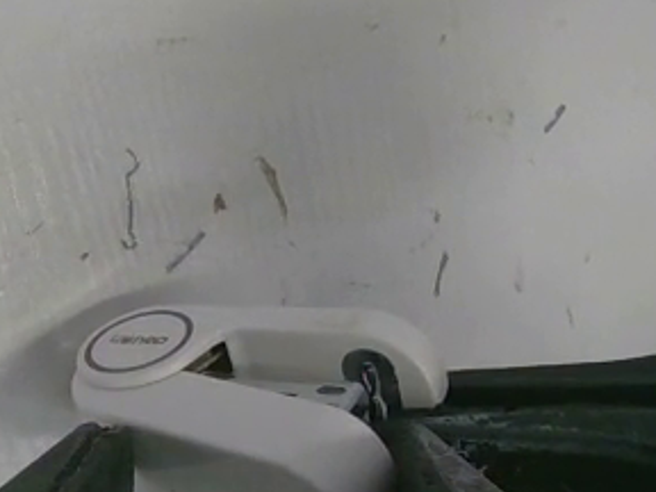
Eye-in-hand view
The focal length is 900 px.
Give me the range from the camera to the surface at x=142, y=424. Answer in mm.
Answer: 148 millimetres
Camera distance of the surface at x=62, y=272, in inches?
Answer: 7.0 inches
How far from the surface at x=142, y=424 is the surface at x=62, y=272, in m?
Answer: 0.045 metres
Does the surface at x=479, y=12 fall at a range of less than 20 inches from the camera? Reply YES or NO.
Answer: YES
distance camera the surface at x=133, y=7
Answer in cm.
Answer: 18.9 centimetres
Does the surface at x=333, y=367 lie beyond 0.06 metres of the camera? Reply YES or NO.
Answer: YES
